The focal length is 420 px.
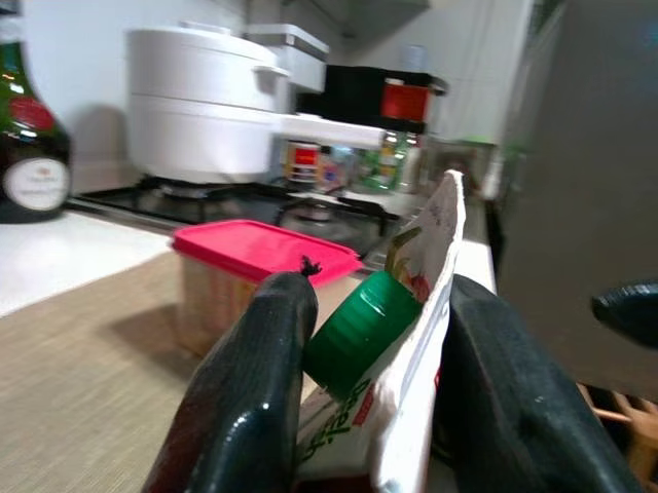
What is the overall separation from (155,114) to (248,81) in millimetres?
115

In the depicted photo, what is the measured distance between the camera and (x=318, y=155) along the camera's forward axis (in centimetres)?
79.7

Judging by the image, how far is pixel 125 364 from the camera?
218mm

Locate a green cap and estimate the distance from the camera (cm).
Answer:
(362, 332), 8.0 cm

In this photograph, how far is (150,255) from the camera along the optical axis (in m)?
0.390

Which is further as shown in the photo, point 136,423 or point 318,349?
point 136,423

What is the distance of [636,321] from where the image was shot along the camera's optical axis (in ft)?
0.604

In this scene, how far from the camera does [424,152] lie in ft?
2.969

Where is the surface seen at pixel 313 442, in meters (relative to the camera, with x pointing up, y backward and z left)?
(-0.033, -0.070, 0.003)

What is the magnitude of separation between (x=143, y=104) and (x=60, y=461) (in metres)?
0.428

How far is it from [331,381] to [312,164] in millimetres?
734

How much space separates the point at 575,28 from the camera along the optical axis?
0.464 metres

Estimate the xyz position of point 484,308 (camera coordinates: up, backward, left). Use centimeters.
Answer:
(-1.0, -7.1, -2.6)

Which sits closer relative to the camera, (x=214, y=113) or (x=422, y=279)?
(x=422, y=279)

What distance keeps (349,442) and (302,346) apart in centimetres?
1.9

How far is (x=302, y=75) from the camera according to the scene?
3.018ft

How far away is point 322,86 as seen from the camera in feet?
3.349

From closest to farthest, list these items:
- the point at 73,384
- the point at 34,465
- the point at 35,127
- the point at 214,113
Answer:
the point at 34,465 < the point at 73,384 < the point at 35,127 < the point at 214,113
